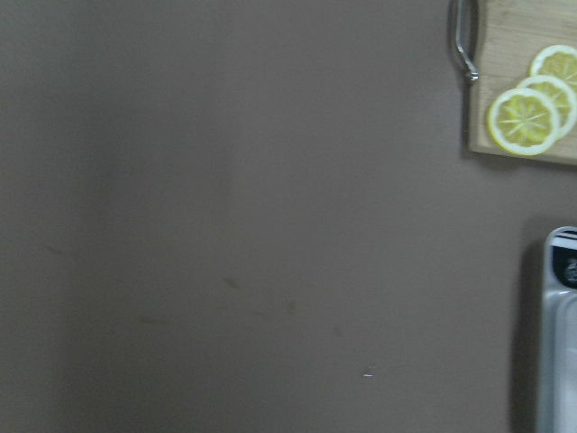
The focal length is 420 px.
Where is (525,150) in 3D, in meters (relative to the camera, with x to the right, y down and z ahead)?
(0.198, -0.058, 0.351)

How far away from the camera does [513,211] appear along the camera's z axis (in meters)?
0.365

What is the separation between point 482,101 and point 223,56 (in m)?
0.223

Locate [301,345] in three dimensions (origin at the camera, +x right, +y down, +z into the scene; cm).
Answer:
(1.0, 10.3, 34.1)

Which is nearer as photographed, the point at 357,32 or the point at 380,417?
the point at 380,417

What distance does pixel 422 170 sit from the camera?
36.5 centimetres

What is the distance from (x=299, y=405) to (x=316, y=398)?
0.049 feet

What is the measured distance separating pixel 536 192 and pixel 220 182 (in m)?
0.276

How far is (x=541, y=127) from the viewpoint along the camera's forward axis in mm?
354

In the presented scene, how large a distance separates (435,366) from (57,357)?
30.3 cm

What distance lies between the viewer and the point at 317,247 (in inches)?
13.80

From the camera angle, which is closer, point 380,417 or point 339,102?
point 380,417

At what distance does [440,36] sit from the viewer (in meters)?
0.374

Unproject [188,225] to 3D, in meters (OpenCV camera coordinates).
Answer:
(-0.083, 0.005, 0.346)

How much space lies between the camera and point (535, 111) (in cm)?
35.3

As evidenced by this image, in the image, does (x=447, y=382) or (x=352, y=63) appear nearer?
(x=447, y=382)

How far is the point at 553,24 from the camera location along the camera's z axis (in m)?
0.367

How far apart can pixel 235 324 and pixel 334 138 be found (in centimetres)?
17.6

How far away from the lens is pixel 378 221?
0.357m

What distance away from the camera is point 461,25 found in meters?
0.367

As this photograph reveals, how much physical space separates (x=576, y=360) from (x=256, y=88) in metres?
0.332
